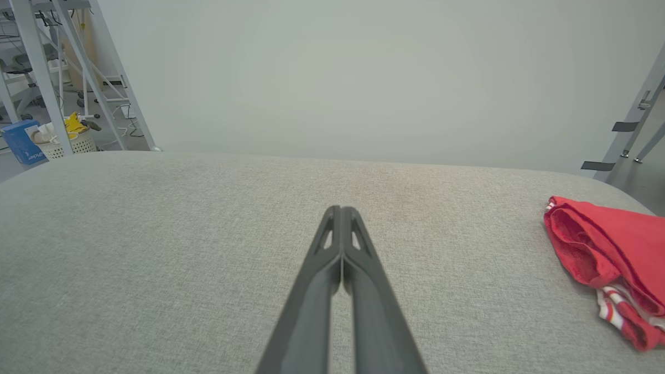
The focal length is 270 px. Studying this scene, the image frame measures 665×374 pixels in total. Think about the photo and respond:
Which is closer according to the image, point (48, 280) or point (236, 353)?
point (236, 353)

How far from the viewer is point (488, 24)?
0.487 m

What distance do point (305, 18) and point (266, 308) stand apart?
0.545 metres

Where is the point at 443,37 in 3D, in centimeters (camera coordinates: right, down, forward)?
(21.1, -28.3, 51.3)

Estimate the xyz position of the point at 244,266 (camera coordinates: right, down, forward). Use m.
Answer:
(-0.086, 0.078, 0.265)

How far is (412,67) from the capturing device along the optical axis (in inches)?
21.78

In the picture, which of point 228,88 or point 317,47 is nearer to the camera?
point 317,47

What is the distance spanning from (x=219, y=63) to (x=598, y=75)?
30.85 inches

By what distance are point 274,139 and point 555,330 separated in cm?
65.9

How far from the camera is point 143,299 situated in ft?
0.784

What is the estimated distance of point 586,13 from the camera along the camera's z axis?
447mm

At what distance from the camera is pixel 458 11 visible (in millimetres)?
486

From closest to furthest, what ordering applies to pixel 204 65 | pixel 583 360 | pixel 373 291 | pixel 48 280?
pixel 373 291 → pixel 583 360 → pixel 48 280 → pixel 204 65

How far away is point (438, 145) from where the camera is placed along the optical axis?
24.85 inches

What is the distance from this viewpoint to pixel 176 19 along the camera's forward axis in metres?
0.606

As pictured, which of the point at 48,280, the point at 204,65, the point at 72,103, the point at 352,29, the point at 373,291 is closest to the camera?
the point at 373,291

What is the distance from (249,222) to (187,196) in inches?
4.55

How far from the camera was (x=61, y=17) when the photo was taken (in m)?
1.130

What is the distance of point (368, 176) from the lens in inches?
16.11

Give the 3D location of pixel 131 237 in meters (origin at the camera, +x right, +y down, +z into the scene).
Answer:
(-0.228, 0.058, 0.304)

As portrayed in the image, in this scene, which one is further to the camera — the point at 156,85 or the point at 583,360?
the point at 156,85

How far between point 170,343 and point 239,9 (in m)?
0.615

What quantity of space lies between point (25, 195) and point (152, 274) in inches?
13.59
